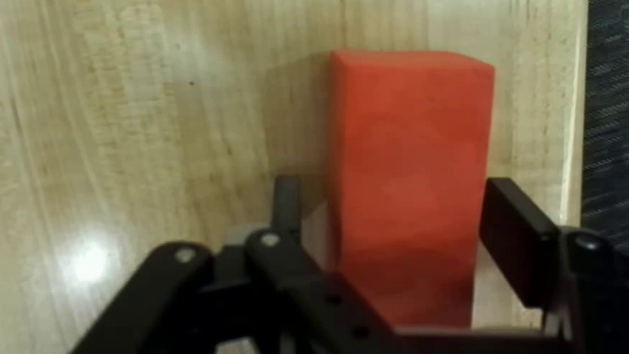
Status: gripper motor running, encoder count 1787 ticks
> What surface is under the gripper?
It is a light-coloured wooden surface with visible grain.
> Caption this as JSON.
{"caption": "A red block between black gripper fingers on a wooden surface"}
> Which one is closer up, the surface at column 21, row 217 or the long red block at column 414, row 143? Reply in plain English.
The long red block at column 414, row 143, by the look of it.
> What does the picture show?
A black robotic gripper is positioned around a red rectangular block on a light wooden surface.
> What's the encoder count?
The encoder count is 1787 ticks.
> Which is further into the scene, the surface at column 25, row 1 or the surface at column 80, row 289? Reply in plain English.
The surface at column 80, row 289 is the farther one.
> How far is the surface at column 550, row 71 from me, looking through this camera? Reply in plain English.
Around 169 millimeters.
